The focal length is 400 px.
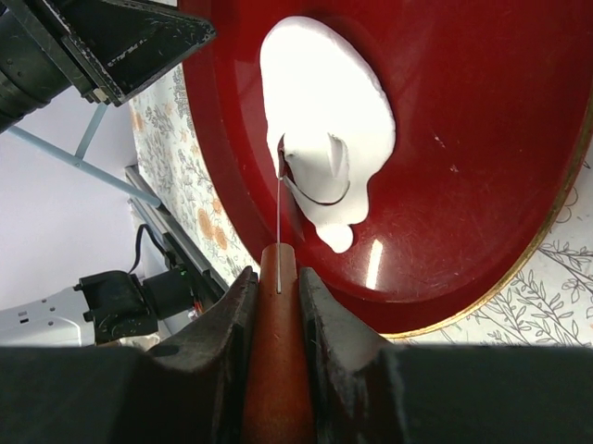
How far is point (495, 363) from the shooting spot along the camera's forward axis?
34mm

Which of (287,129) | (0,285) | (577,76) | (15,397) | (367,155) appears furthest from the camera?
(0,285)

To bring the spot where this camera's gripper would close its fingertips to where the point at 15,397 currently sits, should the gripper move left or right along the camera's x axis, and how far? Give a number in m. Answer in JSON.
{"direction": "left", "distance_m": 0.016}

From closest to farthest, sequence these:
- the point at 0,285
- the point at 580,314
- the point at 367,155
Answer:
the point at 580,314 → the point at 367,155 → the point at 0,285

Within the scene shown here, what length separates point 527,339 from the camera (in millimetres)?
181

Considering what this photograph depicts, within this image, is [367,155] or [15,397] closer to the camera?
[15,397]

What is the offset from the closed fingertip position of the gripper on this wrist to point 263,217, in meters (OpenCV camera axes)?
(-0.022, -0.024, 0.192)

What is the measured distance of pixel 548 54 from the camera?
0.461 feet

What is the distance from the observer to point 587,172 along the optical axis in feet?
0.473

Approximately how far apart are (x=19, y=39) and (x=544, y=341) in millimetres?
331

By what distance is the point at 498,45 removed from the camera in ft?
0.500

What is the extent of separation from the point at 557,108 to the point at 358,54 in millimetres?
94

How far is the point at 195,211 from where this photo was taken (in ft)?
1.602

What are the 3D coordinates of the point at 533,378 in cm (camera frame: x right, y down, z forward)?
(1.9, 1.3, 3.3)

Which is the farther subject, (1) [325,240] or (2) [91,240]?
(2) [91,240]

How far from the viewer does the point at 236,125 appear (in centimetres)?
33.8

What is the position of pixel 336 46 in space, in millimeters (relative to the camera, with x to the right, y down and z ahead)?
(20, -87, 201)

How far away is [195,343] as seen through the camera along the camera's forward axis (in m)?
0.077

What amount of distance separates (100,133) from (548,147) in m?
0.710

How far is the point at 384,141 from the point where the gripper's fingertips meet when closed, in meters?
0.097

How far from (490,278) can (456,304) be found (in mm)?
20

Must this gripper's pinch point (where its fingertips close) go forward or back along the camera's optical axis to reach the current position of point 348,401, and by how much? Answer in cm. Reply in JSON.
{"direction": "back", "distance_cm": 9.9}

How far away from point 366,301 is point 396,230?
0.060 meters

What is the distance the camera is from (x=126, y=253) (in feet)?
2.798

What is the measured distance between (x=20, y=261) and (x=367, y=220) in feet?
2.400

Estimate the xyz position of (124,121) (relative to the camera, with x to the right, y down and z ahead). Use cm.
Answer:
(-30.9, -18.1, 70.8)

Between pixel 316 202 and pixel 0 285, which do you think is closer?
pixel 316 202
